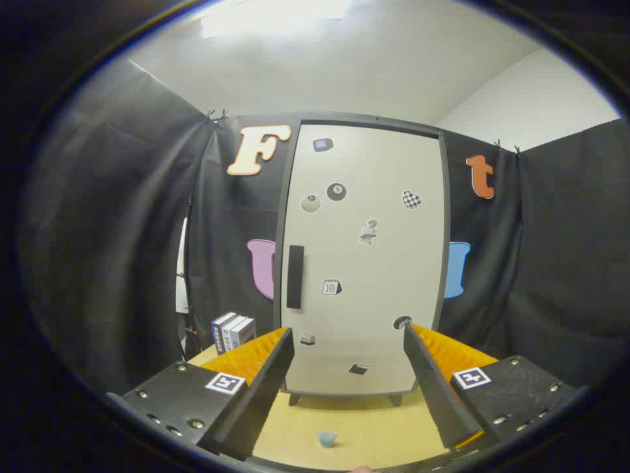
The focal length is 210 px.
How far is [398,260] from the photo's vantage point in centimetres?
40.5

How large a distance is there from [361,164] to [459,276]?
831mm

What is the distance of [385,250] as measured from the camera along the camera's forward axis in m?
0.411

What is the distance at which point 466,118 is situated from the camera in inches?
54.60

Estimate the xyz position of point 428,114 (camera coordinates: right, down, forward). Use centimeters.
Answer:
(127.6, -173.1, 193.4)

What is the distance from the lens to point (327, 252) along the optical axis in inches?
16.79

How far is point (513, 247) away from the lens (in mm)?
770

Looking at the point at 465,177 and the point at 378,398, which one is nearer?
the point at 378,398

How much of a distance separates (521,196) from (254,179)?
1.414m

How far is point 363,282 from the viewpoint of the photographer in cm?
41.2

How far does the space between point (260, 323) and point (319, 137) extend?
900 mm

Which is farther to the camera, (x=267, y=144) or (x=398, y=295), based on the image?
(x=267, y=144)

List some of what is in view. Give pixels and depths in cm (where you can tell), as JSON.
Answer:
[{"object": "dark handle", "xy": [295, 276], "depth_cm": 42.2}, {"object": "cabinet", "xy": [364, 262], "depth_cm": 41.5}, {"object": "small pale blue cup", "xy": [327, 438]}]

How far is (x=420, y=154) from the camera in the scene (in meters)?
0.414

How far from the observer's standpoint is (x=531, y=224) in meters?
0.673

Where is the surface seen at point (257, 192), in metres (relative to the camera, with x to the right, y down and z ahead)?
(-0.265, -0.230, 0.940)

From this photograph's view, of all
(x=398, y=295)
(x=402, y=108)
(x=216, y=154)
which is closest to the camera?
(x=398, y=295)

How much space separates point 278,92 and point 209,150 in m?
1.575
